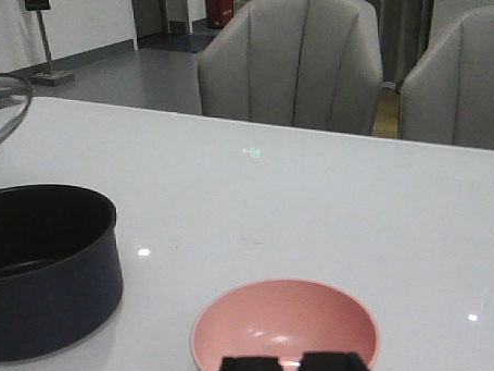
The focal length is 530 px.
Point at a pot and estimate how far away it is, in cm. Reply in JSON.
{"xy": [28, 274], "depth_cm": 39.6}
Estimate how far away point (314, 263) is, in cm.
56.6
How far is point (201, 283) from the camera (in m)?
0.53
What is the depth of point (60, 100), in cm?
108.4
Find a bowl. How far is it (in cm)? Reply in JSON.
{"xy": [273, 318], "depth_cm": 43.7}
